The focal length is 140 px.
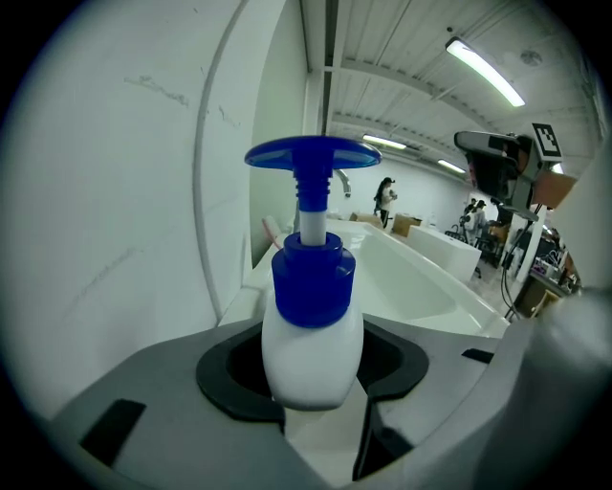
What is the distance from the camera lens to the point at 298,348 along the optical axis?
5.6cm

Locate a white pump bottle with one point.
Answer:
[313, 334]

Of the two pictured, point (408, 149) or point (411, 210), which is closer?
point (408, 149)

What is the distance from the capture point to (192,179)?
8.8 centimetres

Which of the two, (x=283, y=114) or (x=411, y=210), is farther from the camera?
(x=411, y=210)

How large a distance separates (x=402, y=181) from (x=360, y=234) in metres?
5.110

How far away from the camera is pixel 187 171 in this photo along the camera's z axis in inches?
3.21

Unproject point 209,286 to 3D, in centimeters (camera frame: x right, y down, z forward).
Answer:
(-9.7, 4.1, 12.3)

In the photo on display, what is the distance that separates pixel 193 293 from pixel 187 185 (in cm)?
8.8

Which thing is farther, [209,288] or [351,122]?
[351,122]

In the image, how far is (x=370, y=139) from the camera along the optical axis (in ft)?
10.580

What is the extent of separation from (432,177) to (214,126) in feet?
21.957

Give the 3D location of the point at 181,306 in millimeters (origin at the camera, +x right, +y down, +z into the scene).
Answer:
(-99, 49, 86)

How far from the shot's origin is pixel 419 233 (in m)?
2.625

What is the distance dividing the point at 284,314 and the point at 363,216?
2.926m

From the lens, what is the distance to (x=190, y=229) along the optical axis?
0.313 feet

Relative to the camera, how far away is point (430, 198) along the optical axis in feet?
14.469

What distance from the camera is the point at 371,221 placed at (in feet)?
8.634
